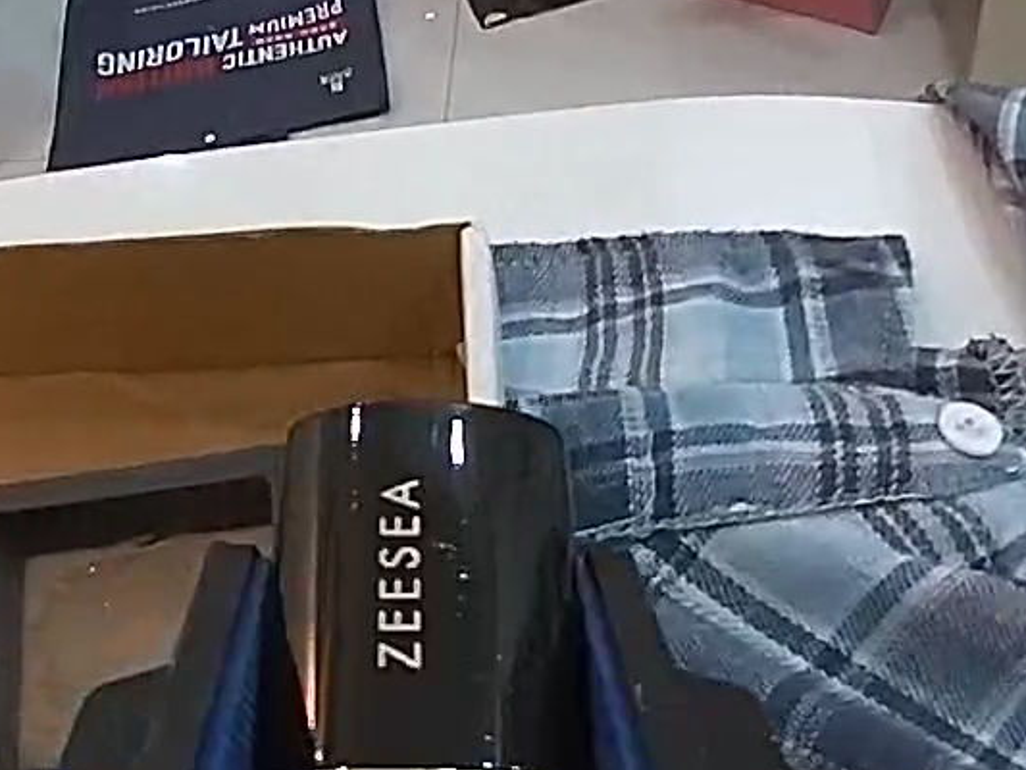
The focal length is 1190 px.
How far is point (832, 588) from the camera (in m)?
0.177
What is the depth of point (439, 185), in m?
0.284
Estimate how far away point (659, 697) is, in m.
0.095
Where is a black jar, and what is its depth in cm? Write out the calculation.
Location: (426, 609)
Edges: (283, 609), (572, 588)
Size in pixels = sqrt((572 - 283)^2 + (609 - 588)^2) = 290 px
Actual size ≈ 2.8 cm
Depth = focal length * actual size / size in pixels = 1190 * 2.8 / 290 = 11.5 cm
